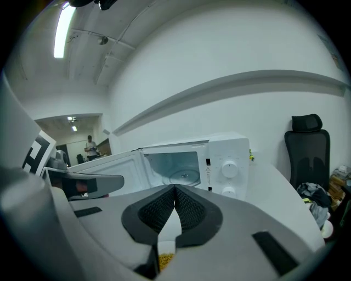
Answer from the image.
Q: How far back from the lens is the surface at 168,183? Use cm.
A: 40.9 cm
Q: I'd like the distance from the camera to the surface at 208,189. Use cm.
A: 25.2 cm
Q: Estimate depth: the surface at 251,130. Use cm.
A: 63.7 cm
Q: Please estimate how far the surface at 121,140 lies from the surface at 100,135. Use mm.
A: 2116 mm
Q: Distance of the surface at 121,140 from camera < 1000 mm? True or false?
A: false
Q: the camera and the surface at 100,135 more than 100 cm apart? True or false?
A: true
